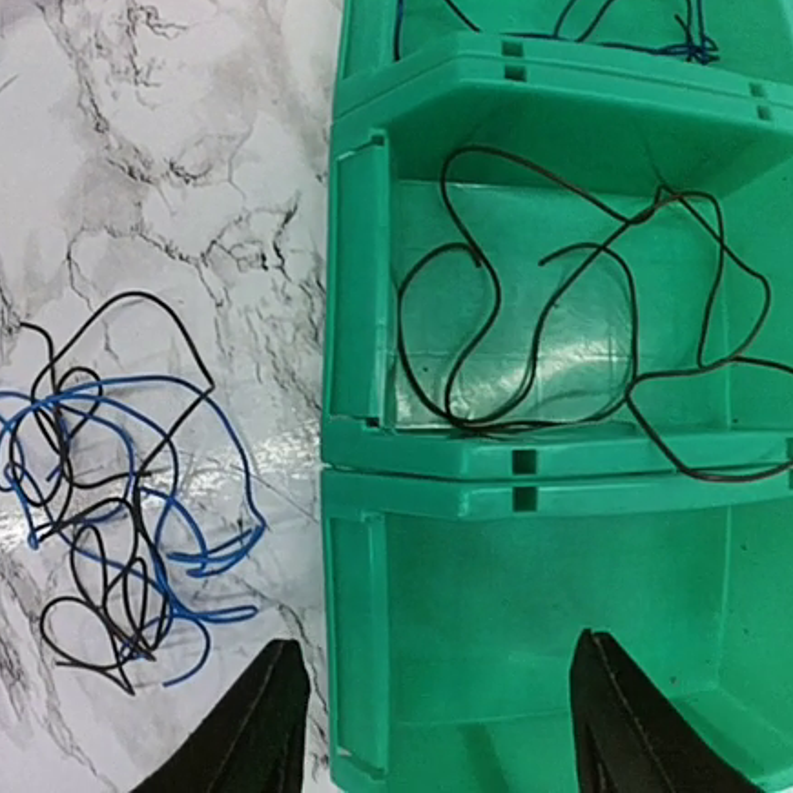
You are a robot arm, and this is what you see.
1. If the wrist camera were remounted upside down, on which side of the marble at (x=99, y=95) would the gripper show up in its photos, right or left?
Left
2. If the robot's leftward approach in the camera view was meant to end in line with the marble, which error did it make, stopped short or overshot?
Stopped short
